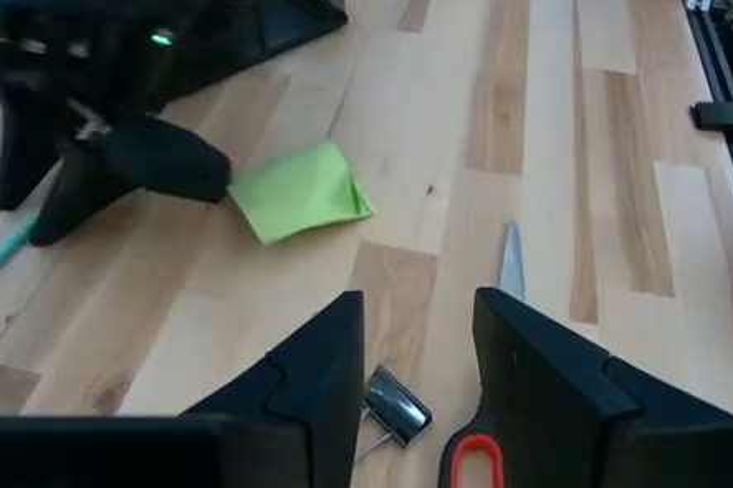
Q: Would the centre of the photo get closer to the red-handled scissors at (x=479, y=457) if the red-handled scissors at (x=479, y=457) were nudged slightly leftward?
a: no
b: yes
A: b
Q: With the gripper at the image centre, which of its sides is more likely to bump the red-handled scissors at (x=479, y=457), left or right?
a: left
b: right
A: b
